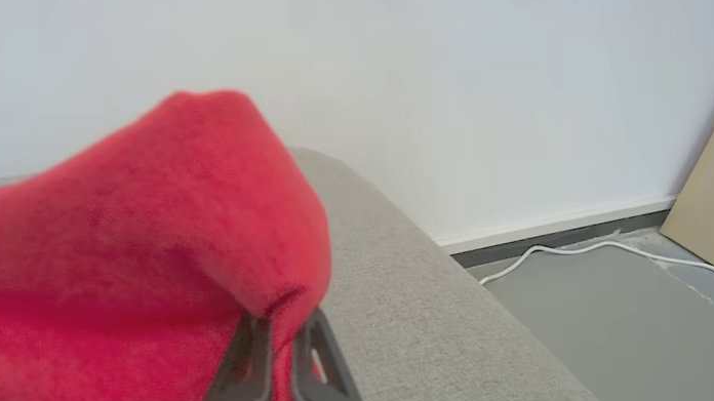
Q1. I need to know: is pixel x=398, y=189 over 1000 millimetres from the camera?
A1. nope

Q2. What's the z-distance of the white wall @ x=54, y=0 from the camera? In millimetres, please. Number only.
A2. 442

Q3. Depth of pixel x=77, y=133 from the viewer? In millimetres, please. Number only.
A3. 505

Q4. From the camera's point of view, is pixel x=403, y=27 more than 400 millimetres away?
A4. yep

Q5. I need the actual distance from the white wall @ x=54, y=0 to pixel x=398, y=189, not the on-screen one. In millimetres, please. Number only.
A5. 483

